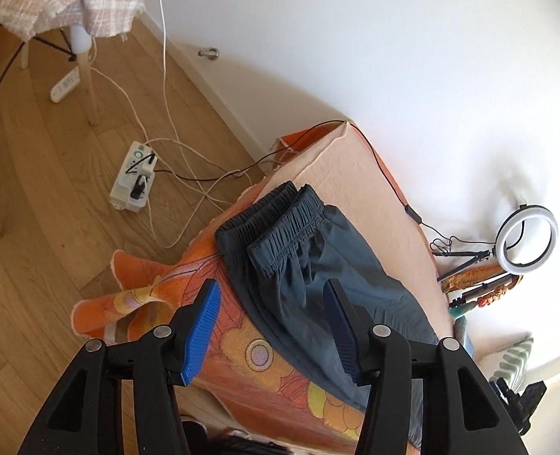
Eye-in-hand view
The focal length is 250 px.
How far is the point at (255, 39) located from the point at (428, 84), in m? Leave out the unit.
0.529
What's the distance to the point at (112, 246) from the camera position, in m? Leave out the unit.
0.408
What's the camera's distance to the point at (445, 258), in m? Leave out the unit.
0.696
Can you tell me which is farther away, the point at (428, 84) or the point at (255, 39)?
point at (255, 39)
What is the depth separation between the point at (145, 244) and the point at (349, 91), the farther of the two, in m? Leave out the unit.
0.130
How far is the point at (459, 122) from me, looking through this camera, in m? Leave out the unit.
0.497
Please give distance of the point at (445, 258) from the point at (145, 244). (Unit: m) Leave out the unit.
0.886
